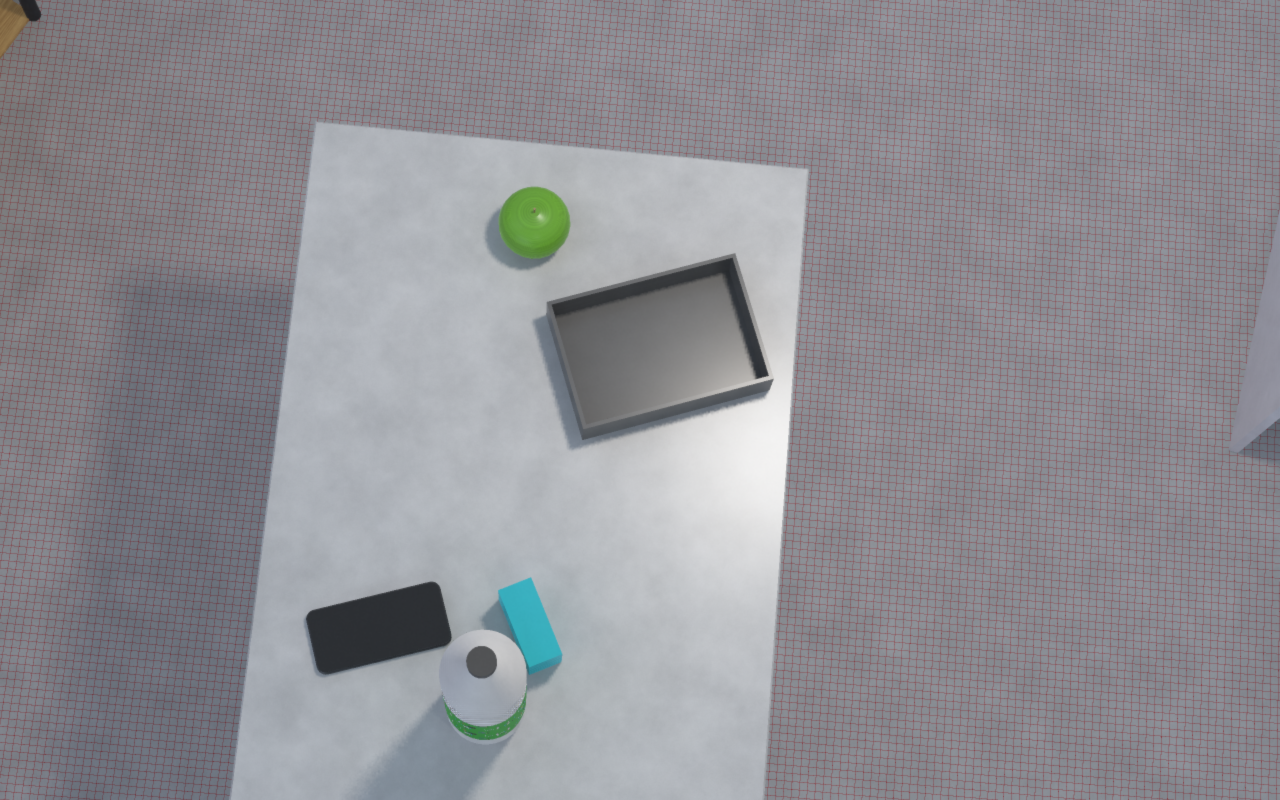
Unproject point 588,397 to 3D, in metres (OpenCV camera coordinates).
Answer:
(-0.058, -0.003, 2.784)

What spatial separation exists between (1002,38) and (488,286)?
3.836ft

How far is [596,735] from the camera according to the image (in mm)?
2690

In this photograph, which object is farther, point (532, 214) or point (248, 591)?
point (248, 591)

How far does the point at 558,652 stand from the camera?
2.654 m

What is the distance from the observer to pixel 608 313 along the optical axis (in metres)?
2.811

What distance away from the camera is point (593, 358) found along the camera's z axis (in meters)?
2.796

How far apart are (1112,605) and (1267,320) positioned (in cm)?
46.2

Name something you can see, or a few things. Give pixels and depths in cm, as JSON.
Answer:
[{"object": "bin", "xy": [659, 346], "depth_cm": 280.4}, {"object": "block", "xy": [530, 625], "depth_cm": 266.1}]

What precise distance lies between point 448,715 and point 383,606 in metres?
0.157

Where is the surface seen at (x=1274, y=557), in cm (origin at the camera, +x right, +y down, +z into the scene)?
(89.5, 22.2, 346.5)

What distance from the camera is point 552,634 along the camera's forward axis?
2.659 m

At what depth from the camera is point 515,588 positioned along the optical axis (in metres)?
2.670

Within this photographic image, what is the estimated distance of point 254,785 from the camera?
2.659m

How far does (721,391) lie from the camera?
108.03 inches

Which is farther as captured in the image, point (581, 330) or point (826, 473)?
point (826, 473)

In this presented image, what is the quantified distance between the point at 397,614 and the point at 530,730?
19.4cm

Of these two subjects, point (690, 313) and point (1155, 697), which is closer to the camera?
point (690, 313)
